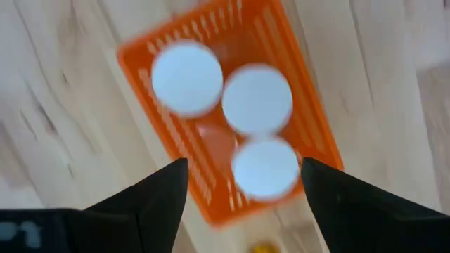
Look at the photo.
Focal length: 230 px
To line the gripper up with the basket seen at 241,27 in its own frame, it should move 2 millimeters to the right and 70 millimeters up.
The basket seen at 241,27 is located 137 millimeters from the end effector's fingertips.
